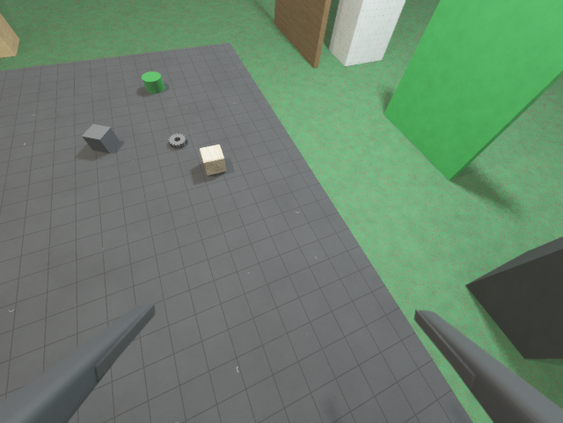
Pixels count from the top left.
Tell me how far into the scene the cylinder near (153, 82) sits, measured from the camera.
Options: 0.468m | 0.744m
0.468m
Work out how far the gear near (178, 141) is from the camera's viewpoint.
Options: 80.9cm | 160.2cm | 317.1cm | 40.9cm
40.9cm
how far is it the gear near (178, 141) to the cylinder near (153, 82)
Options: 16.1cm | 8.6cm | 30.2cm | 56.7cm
16.1cm
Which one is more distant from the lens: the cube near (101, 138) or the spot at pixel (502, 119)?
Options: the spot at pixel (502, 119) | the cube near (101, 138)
the spot at pixel (502, 119)
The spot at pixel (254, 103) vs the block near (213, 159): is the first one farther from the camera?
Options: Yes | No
Yes
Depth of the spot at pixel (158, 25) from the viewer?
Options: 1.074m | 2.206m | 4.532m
2.206m
